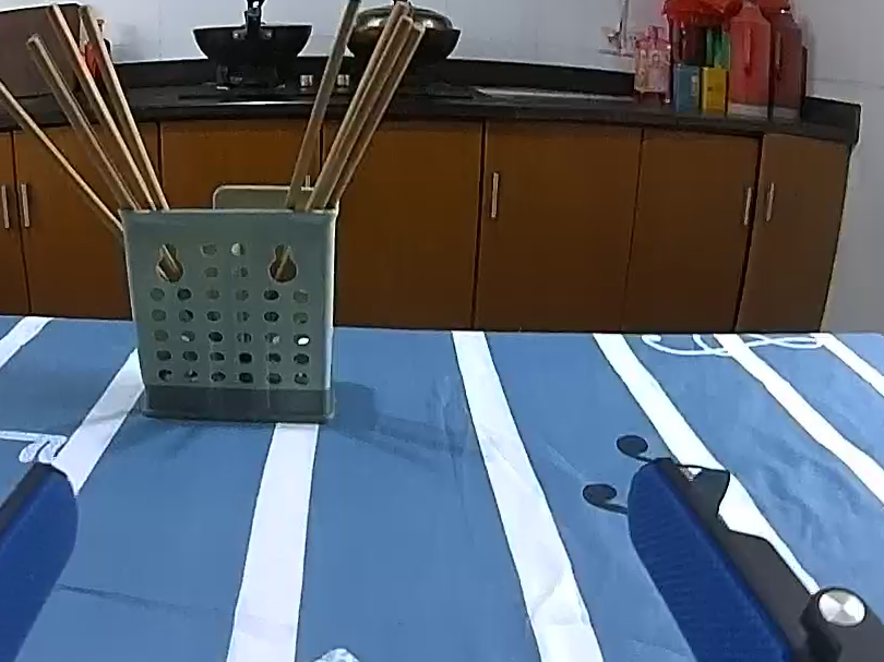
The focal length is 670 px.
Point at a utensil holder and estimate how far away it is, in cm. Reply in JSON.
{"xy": [233, 285], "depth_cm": 40.6}
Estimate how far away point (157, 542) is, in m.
0.31
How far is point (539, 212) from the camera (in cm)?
159.7
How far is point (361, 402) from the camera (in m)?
0.47
